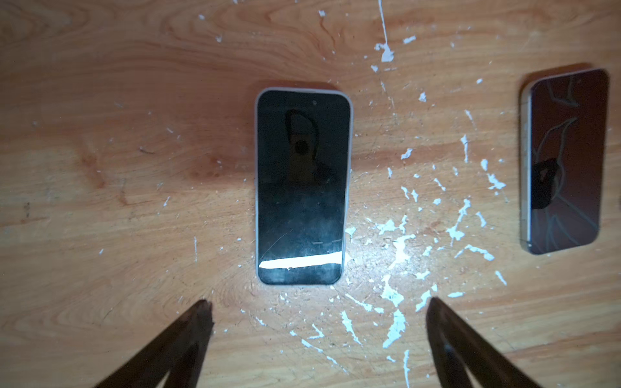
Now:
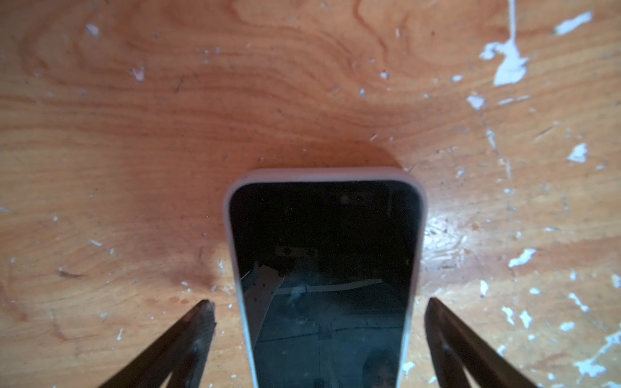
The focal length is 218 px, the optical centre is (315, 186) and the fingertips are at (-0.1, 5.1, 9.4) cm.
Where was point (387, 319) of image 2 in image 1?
[335, 190]
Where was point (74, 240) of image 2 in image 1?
[156, 128]
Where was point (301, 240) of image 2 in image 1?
[292, 129]
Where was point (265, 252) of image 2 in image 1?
[273, 136]
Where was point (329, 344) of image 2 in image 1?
[301, 207]
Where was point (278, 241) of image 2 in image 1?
[280, 129]
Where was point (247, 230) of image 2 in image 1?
[264, 119]
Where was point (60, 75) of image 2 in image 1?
[179, 35]
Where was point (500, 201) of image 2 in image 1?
[391, 119]
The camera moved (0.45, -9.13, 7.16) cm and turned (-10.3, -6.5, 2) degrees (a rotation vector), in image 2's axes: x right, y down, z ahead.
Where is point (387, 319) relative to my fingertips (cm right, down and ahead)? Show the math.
In image 1: (335, 190)
Lens distortion: small
Corrected for the turn = (335, 190) rotated by (10.3, 6.5, -2) degrees = (360, 149)
Disparity in y = 149 - 319 = -170 px
Pixels from centre = 149 - 186 = -37 px
Depth = (focal length · move down - pixels from centre · move ahead) / disparity = (218 · (-9.13) - (-37) · 7.16) / (-170) = (-1990.34 - (-264.92)) / (-170) = -1725.42 / (-170) = 10.1 cm
Right of the camera ≈ 3.3 cm
Down from the camera ≈ 5.8 cm
From the fingertips = (right, down, depth) - fingertips = (3.3, 5.8, 10.1) - (-0.1, 5.1, 9.4) = (3.4, 0.7, 0.7) cm
If I closed now, would that point be between the fingertips? maybe
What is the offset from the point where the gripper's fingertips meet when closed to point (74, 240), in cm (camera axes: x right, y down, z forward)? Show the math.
In image 1: (156, 128)
Lens distortion: small
Corrected for the turn = (156, 128) rotated by (10.3, 6.5, -2) degrees = (180, 95)
Disparity in y = 95 - 240 = -145 px
Pixels from centre = 95 - 186 = -91 px
Depth = (focal length · move down - pixels from centre · move ahead) / disparity = (218 · (-9.13) - (-91) · 7.16) / (-145) = (-1990.34 - (-651.56)) / (-145) = -1338.78 / (-145) = 9.2 cm
Right of the camera ≈ -10.3 cm
Down from the camera ≈ 2.1 cm
From the fingertips = (right, down, depth) - fingertips = (-10.3, 2.1, 9.2) - (-0.1, 5.1, 9.4) = (-10.2, -3.0, -0.2) cm
If I closed now, would that point be between the fingertips? no
